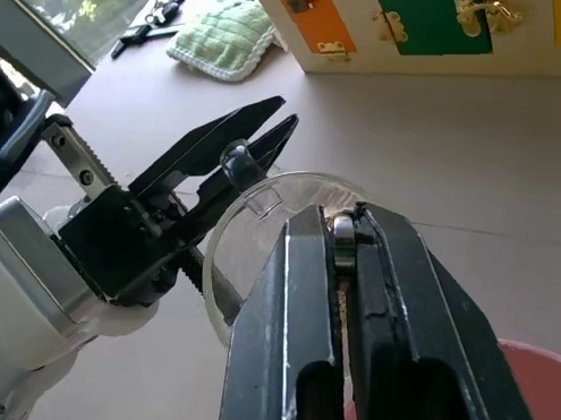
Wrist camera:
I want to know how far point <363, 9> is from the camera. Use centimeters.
~30.3 cm
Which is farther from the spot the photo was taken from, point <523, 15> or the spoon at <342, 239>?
Point <523, 15>
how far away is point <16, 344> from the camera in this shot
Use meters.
~0.132 m
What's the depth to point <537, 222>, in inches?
~9.4 in
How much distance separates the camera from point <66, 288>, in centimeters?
~13.8 cm
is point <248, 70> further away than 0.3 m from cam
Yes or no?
Yes
